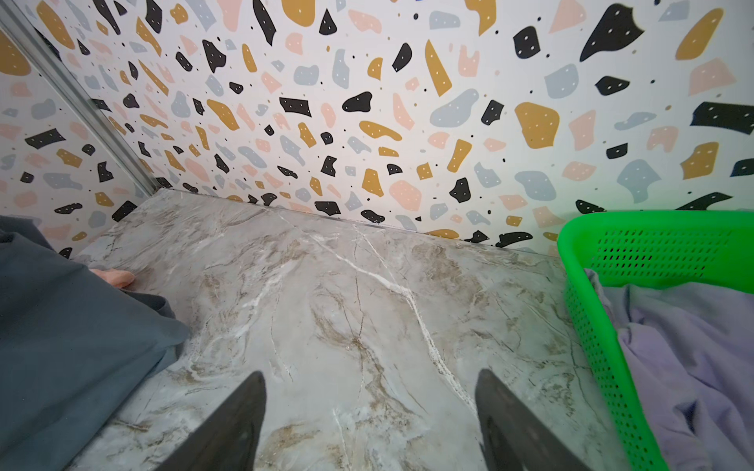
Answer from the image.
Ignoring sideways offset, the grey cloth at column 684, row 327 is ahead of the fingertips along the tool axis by 0.127 m.
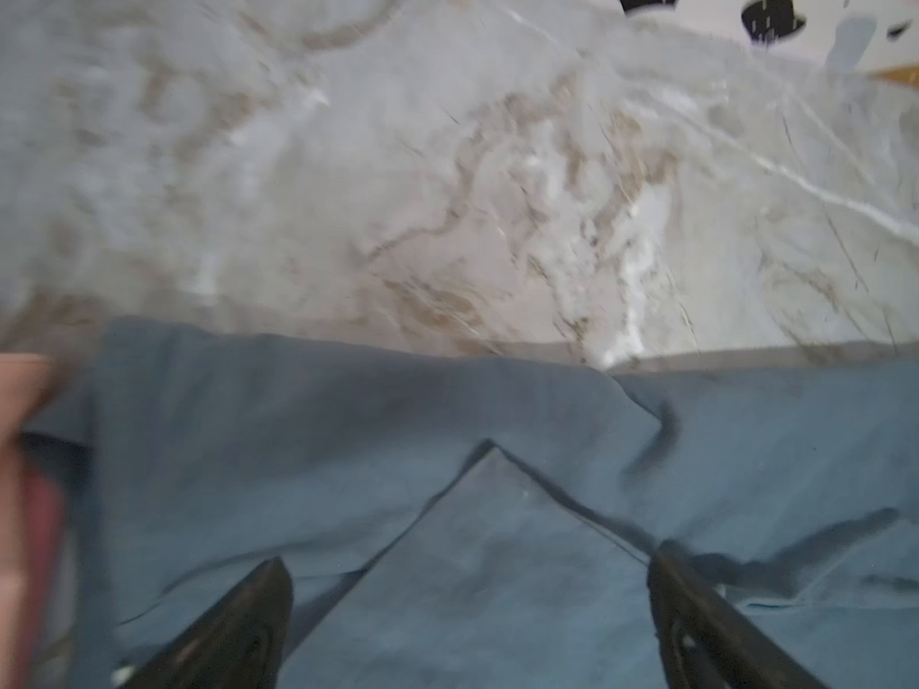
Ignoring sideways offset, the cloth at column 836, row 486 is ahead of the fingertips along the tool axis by 0.092 m.
